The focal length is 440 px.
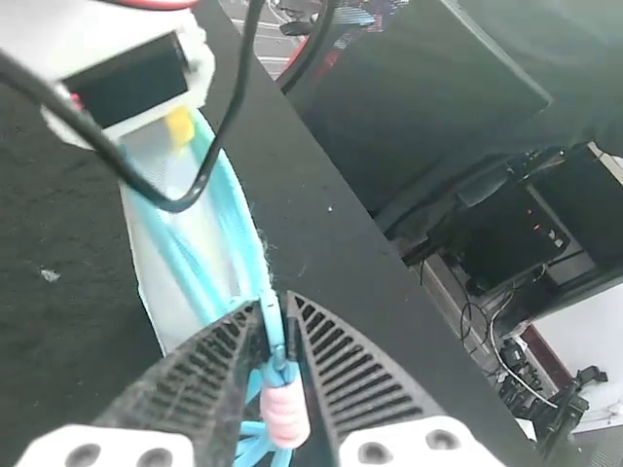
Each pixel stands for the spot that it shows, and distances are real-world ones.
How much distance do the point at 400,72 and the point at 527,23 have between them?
193 millimetres

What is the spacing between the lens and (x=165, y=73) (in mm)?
131

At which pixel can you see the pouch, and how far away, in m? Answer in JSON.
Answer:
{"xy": [176, 244], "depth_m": 0.163}

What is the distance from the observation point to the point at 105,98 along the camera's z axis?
129mm

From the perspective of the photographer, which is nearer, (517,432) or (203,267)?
(203,267)

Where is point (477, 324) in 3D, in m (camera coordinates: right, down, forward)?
(0.611, 0.334, 1.571)

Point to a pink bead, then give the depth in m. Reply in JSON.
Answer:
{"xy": [284, 417], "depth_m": 0.147}

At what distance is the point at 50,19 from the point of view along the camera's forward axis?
11.4cm

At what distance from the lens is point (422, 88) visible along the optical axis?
2.297 ft

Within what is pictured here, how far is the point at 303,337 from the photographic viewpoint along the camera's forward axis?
111mm

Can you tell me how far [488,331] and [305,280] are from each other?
130.5 centimetres

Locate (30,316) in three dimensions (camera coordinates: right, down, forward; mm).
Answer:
(-194, 61, 312)

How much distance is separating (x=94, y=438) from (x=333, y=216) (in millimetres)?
447

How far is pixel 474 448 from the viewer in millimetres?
75

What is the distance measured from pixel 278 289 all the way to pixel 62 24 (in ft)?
1.080

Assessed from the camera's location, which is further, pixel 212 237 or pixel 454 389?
pixel 454 389

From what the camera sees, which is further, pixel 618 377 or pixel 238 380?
pixel 618 377

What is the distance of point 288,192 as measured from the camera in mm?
498

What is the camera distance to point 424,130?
2.380ft
